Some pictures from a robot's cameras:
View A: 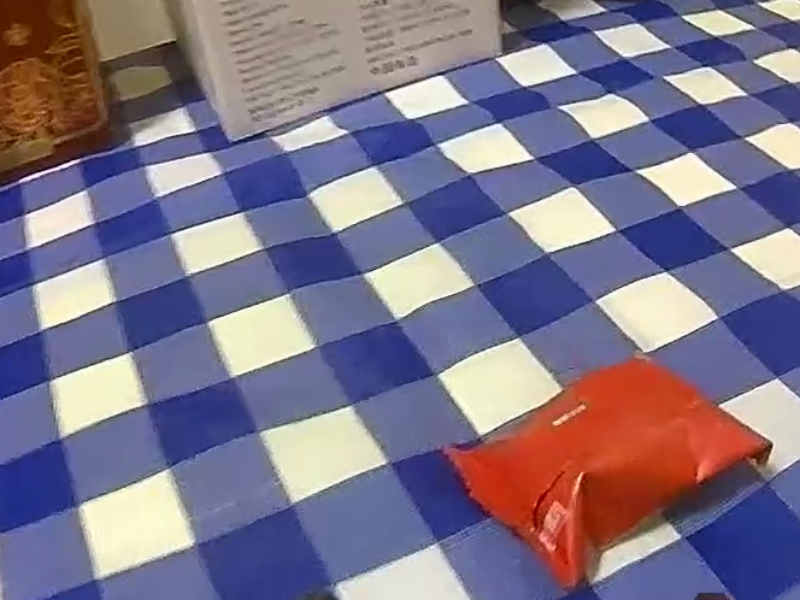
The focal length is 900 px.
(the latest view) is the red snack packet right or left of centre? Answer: right
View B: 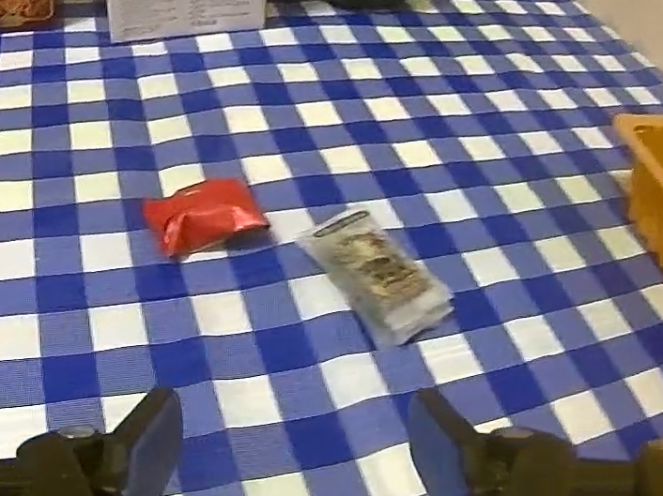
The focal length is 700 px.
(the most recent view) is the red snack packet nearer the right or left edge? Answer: left
